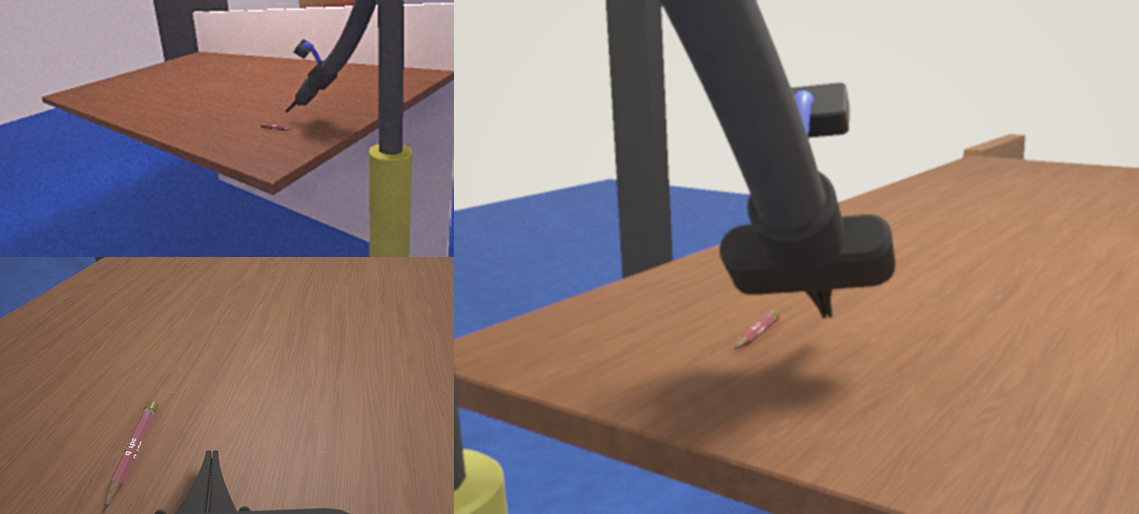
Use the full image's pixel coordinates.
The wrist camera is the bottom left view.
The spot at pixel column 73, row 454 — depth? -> 19.0 centimeters
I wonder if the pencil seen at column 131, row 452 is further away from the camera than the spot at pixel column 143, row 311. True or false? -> False
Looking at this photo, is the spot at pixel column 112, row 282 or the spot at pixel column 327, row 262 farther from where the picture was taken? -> The spot at pixel column 327, row 262
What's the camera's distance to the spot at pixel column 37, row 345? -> 25.3 centimeters
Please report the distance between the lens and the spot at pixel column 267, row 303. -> 34.8 centimeters
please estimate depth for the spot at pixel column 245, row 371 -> 26.3 centimeters
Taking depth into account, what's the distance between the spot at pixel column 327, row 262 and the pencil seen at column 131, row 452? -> 49.2 centimeters
